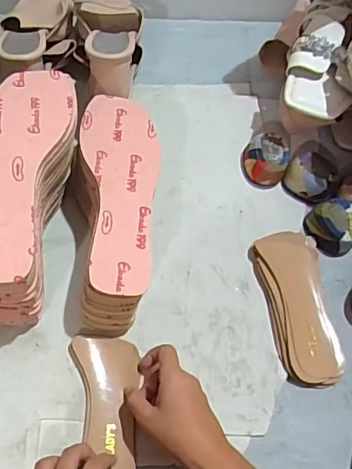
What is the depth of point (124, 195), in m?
0.503
